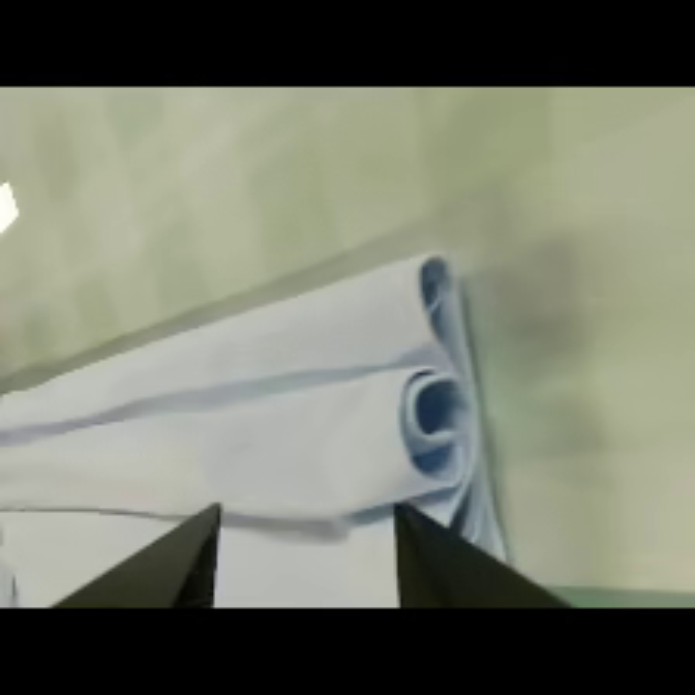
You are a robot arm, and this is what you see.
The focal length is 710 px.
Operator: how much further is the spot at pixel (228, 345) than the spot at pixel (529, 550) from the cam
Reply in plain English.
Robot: Compared with the spot at pixel (529, 550), the spot at pixel (228, 345) is farther from the lens by 7.2 cm.
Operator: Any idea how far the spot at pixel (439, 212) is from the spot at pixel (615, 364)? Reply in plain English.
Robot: The real-world distance between the spot at pixel (439, 212) and the spot at pixel (615, 364) is approximately 7.3 cm.
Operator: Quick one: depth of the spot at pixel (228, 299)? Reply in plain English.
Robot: The spot at pixel (228, 299) sits 31.5 cm from the camera.
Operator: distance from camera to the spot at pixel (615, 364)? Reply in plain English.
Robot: As far as I can tell, the spot at pixel (615, 364) is 19.4 cm from the camera.
